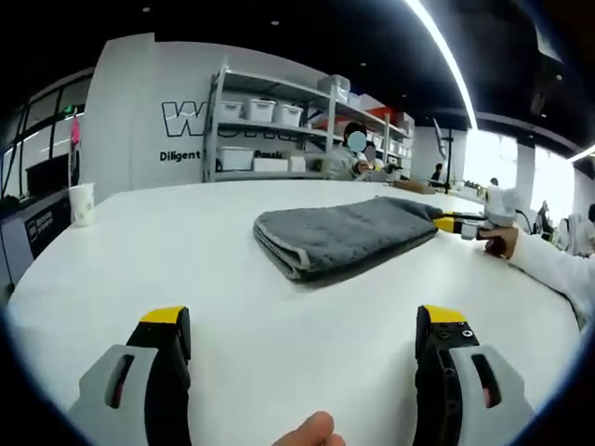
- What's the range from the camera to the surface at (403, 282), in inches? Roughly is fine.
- The surface at (403, 282) sits about 7 inches away.
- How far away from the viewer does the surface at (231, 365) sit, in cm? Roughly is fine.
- I'd estimate 9 centimetres.
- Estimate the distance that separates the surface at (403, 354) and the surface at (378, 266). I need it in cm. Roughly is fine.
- Roughly 13 centimetres.
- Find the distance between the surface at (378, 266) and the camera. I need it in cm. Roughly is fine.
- Its depth is about 21 centimetres.
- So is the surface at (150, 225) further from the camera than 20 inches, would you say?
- No.
